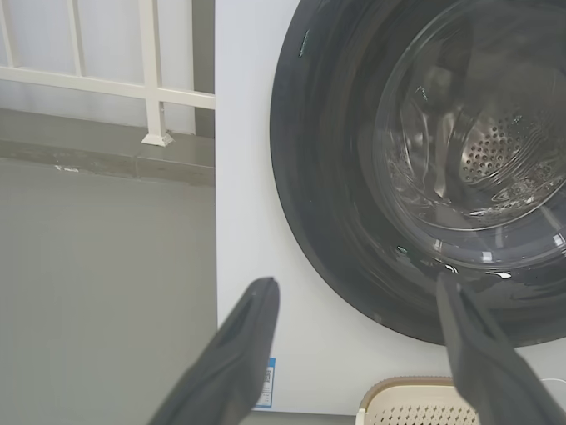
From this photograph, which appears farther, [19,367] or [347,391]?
[19,367]

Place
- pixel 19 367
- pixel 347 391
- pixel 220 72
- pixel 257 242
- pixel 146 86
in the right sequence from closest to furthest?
pixel 220 72 → pixel 257 242 → pixel 347 391 → pixel 19 367 → pixel 146 86

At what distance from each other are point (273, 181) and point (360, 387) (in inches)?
13.14

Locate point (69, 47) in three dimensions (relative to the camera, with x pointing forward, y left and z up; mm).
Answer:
(1302, 584, 457)

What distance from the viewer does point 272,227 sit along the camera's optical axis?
46.6 cm

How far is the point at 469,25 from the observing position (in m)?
0.367

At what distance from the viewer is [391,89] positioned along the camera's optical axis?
0.398m

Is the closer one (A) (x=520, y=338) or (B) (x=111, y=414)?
(A) (x=520, y=338)

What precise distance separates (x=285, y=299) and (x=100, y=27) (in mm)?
1097

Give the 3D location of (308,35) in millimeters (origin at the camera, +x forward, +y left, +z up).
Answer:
(351, -22, 146)

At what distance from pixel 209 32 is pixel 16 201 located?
0.677 m

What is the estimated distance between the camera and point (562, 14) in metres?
0.342

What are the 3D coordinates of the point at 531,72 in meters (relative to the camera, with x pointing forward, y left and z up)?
(0.386, -0.252, 0.145)

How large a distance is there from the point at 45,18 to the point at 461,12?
4.119 ft

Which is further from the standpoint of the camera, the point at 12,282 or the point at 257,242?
the point at 12,282

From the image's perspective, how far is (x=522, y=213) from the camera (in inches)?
18.20

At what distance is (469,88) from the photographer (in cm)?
40.8

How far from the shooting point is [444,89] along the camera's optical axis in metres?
0.411

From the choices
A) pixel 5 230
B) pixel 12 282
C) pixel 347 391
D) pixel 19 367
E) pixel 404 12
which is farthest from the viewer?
pixel 5 230

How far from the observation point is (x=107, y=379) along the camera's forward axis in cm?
68.9

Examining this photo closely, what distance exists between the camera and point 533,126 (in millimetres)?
417

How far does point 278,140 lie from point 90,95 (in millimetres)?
1246

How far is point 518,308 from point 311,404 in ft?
1.086
